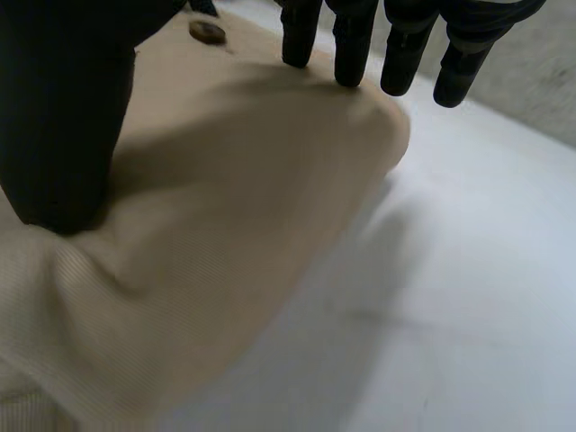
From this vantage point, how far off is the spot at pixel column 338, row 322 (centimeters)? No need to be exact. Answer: 14
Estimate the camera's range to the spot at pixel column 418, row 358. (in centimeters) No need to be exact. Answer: 14
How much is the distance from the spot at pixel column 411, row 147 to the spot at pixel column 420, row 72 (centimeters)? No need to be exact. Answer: 35
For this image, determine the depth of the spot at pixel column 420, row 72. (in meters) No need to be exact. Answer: 0.58
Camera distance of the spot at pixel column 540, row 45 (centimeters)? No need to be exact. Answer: 48
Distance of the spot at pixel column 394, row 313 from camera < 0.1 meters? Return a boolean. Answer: False
